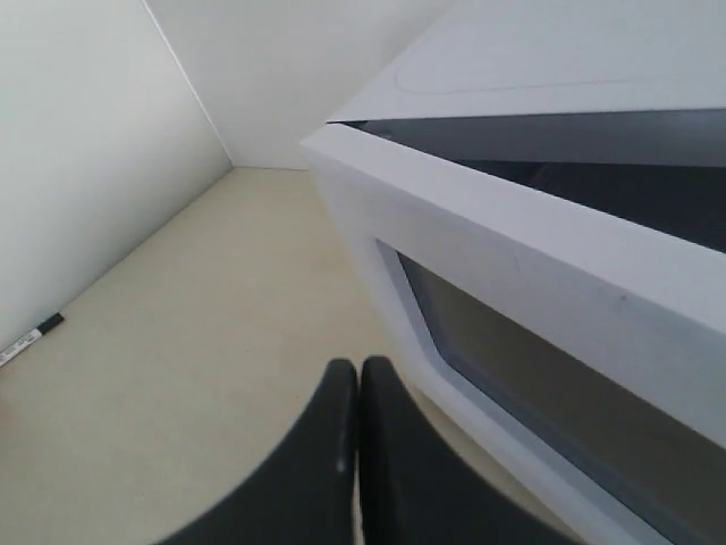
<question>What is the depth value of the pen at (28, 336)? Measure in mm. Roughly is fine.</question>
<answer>850mm.</answer>
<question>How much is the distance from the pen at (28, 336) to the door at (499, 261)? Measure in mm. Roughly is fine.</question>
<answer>Approximately 844mm.</answer>
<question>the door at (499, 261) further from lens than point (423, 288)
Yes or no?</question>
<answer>No.</answer>
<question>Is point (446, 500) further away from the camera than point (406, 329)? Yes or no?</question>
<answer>No.</answer>
